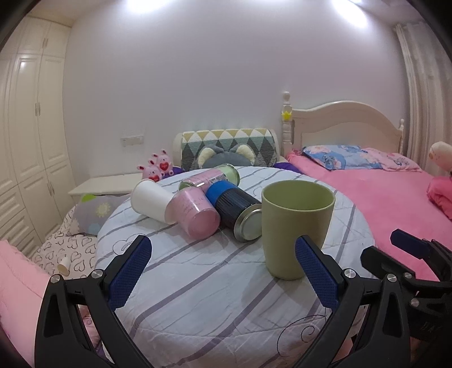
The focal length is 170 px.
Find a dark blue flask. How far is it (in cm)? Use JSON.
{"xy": [234, 209], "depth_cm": 24.4}
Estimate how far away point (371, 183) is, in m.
0.736
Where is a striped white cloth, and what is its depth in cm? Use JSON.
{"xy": [212, 291], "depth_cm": 16.8}
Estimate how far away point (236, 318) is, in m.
0.136
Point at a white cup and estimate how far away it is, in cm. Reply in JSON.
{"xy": [149, 201], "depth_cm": 28.8}
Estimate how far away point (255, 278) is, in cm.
18.5
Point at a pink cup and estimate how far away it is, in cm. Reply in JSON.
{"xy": [195, 214], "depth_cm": 24.0}
